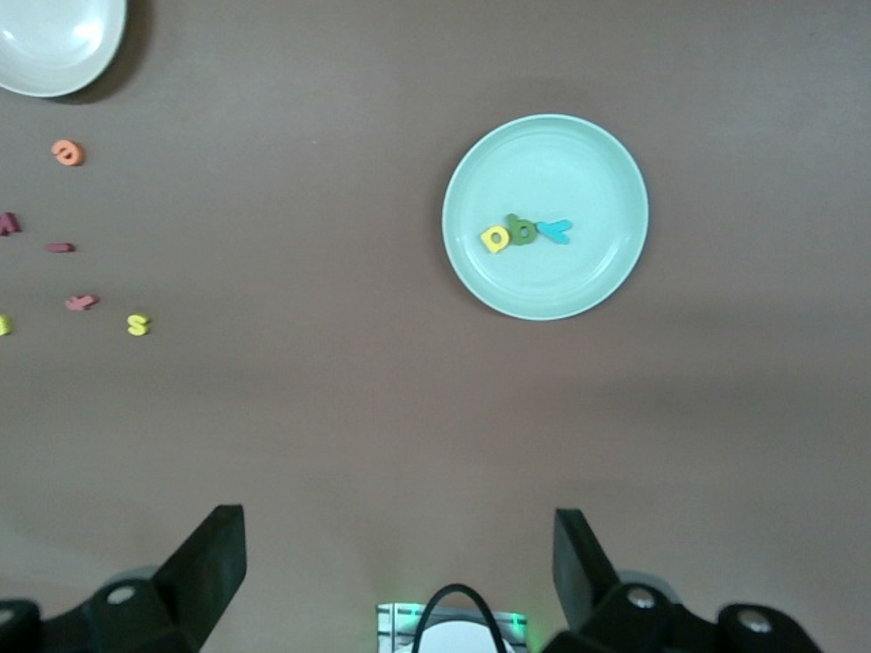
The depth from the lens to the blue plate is 52.0 centimetres.
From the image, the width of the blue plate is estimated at 19.8 centimetres.
